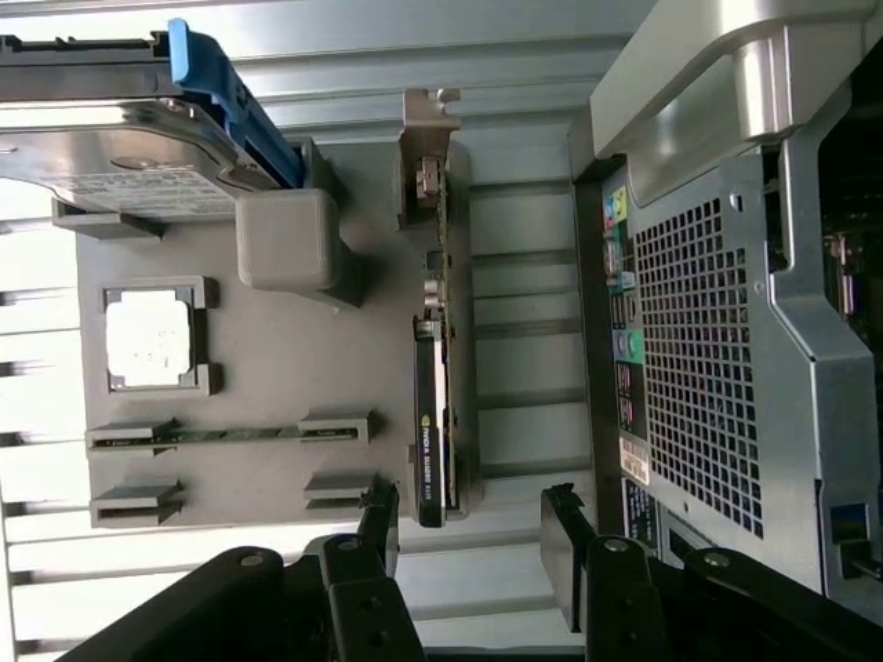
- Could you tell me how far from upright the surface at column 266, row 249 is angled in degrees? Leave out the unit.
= 88
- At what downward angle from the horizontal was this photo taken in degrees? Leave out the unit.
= 90
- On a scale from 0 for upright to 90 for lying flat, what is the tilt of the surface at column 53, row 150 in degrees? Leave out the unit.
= 0
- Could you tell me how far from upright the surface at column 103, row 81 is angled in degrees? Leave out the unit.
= 88
